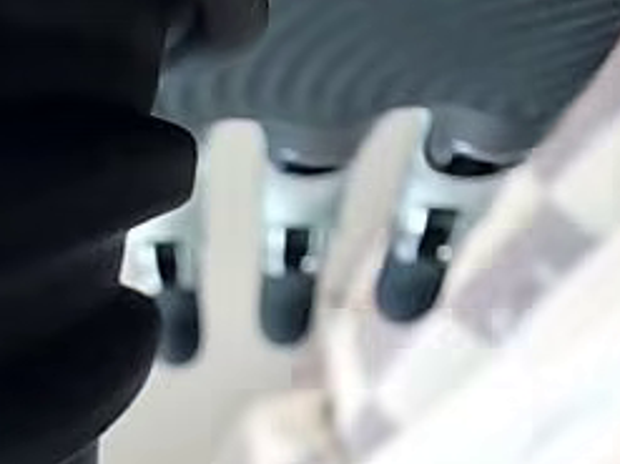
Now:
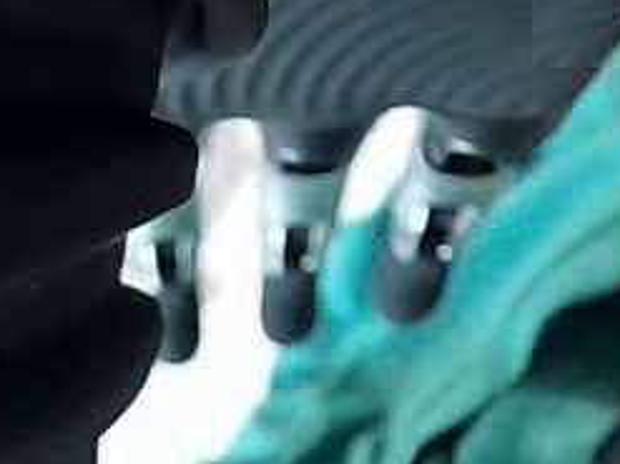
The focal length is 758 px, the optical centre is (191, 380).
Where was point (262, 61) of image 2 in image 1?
on the gripper
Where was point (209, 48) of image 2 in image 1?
on the gripper
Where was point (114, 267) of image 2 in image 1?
on the gripper
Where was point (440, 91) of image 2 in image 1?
on the gripper
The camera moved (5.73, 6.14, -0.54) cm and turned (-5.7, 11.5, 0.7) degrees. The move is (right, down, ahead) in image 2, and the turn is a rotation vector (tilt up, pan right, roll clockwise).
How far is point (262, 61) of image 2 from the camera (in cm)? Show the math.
Same point in image 1: it moves with the camera, so can't triangulate
Depth by eye ≈ 9.3 cm
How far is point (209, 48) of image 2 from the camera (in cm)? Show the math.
Same point in image 1: it moves with the camera, so can't triangulate
Depth by eye ≈ 7.0 cm
